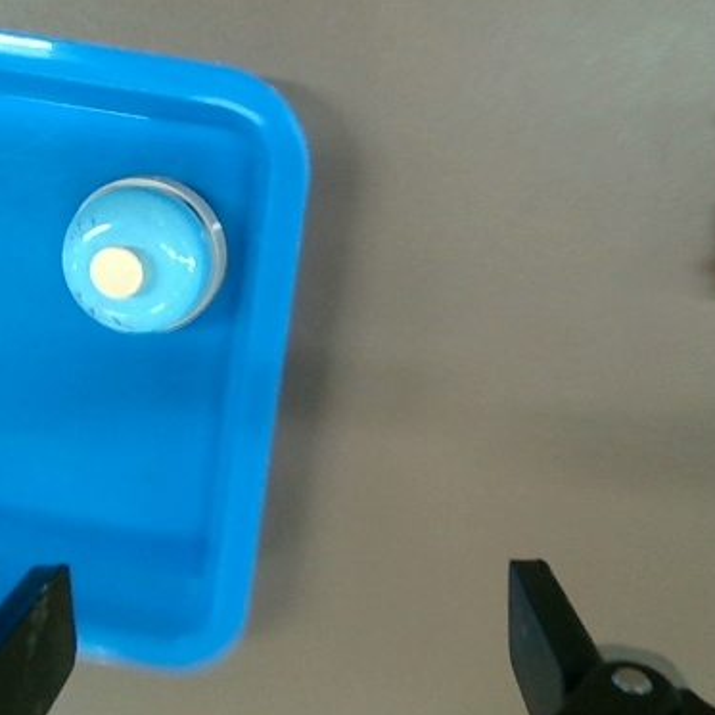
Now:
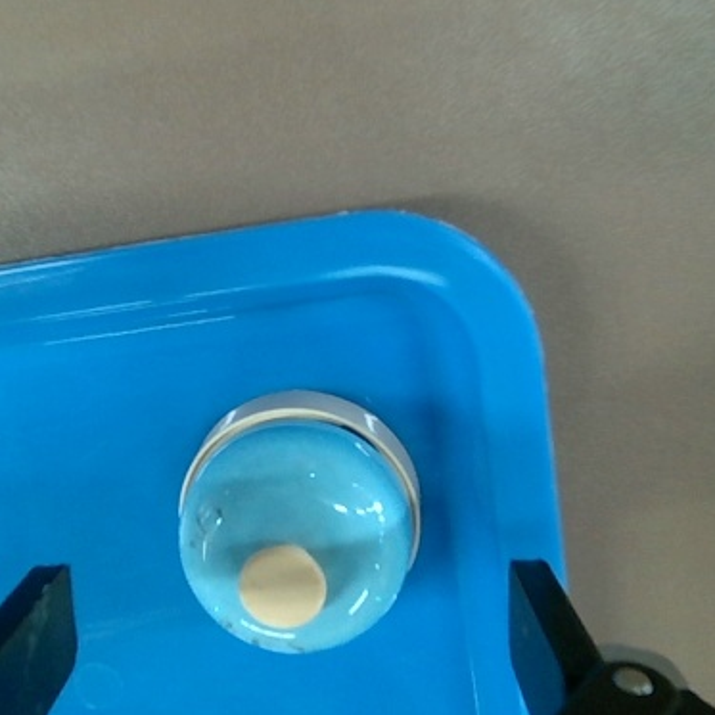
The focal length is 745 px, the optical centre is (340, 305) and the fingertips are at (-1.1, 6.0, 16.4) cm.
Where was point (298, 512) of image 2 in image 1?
[141, 237]
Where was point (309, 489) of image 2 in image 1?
[154, 229]
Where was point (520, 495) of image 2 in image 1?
[268, 294]
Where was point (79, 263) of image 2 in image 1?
[52, 43]
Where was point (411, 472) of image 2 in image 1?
[222, 251]
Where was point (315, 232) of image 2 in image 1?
[198, 71]
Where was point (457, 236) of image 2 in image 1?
[277, 100]
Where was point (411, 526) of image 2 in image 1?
[208, 282]
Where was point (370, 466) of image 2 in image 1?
[196, 233]
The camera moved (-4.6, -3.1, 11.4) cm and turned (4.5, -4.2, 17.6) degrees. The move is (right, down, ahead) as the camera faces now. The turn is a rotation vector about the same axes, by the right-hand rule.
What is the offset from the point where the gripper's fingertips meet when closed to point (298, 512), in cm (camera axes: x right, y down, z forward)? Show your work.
Same point in image 1: (141, 237)
Lens distortion: small
With the camera's turn undone = (141, 237) rotated by (-4.5, 4.2, -17.6) degrees = (196, 349)
Shift in y = 349 − 512 = -163 px
Pixels from centre = 349 − 305 = 44 px
Depth = (focal length × move down − pixels from centre × move ahead) / shift = (745 × (-3.1) − 44 × 11.4) / (-163) = (-2309.5 − 501.6) / (-163) = -2811.1 / (-163) = 17.2 cm
Right of the camera = (x − centre x) × depth / focal length = (298 − 340) × 17.2 / 745 = -1.0 cm
Down from the camera = (y − centre y) × depth / focal length = (512 − 305) × 17.2 / 745 = 4.8 cm
Offset = (right, down, depth) − fingertips = (-1.0, 4.8, 17.2) − (-1.1, 6.0, 16.4) = (0.1, -1.2, 0.8) cm
Between the fingers? maybe
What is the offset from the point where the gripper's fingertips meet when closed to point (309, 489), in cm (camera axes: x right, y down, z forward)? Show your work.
Same point in image 1: (154, 229)
Lens distortion: small
With the camera's turn undone = (154, 229) rotated by (-4.5, 4.2, -17.6) degrees = (205, 338)
Shift in y = 338 − 489 = -151 px
Pixels from centre = 338 − 305 = 33 px
Depth = (focal length × move down − pixels from centre × move ahead) / shift = (745 × (-3.1) − 33 × 11.4) / (-151) = (-2309.5 − 376.2) / (-151) = -2685.7 / (-151) = 17.8 cm
Right of the camera = (x − centre x) × depth / focal length = (309 − 340) × 17.8 / 745 = -0.7 cm
Down from the camera = (y − centre y) × depth / focal length = (489 − 305) × 17.8 / 745 = 4.4 cm
Offset = (right, down, depth) − fingertips = (-0.7, 4.4, 17.8) − (-1.1, 6.0, 16.4) = (0.4, -1.6, 1.4) cm
Between the fingers? no
